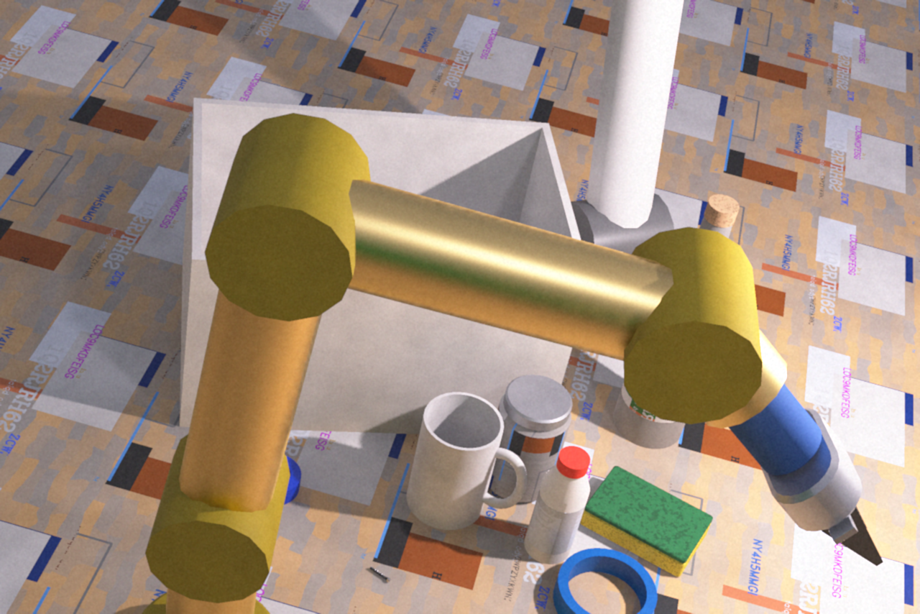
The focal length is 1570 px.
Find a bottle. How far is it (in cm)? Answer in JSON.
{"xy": [559, 507], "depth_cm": 147.4}
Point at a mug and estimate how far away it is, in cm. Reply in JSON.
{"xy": [456, 471], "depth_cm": 148.3}
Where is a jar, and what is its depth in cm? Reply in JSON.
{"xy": [531, 431], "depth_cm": 151.4}
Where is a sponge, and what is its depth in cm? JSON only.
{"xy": [646, 520], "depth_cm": 155.4}
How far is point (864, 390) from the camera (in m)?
1.80
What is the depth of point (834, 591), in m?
1.56
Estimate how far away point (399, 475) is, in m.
1.58
